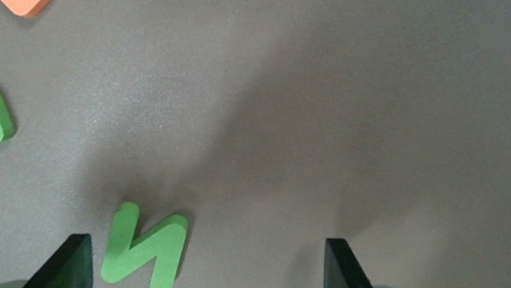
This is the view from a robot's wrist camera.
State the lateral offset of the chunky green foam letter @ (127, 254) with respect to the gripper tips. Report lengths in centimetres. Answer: 3 centimetres to the left
